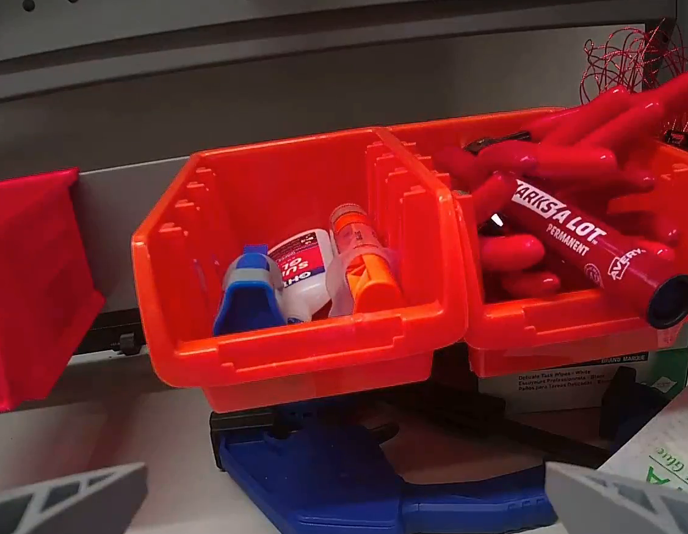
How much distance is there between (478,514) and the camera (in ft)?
0.803

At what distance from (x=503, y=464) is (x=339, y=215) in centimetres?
14.8

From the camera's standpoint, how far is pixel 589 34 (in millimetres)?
456

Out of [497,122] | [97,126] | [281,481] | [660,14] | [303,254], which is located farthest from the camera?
[97,126]

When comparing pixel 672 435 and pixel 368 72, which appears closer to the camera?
pixel 672 435

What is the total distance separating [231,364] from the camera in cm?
18.9

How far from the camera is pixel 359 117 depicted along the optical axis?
1.543 feet

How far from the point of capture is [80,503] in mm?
83

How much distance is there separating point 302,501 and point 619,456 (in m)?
0.134

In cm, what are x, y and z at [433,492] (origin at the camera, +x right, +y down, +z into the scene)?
(3.9, 9.9, 25.3)

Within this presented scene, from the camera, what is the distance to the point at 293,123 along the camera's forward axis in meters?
0.466

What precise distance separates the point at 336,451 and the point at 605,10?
301 millimetres

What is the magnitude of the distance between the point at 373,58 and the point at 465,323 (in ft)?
1.049

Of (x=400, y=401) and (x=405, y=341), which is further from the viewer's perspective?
(x=400, y=401)

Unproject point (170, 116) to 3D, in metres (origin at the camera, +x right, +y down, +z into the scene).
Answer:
(-0.133, -0.116, 0.454)

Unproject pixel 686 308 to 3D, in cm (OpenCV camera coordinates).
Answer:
(10.6, 1.2, 17.6)

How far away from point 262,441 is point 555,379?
162 mm

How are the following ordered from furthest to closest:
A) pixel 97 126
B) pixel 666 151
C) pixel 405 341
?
pixel 97 126 > pixel 666 151 > pixel 405 341

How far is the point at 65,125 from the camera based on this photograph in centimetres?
44.7

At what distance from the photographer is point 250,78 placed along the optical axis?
451 mm

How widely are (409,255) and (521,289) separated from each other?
41 mm

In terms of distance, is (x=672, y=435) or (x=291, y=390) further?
(x=672, y=435)

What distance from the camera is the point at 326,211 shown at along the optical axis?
33.0 centimetres
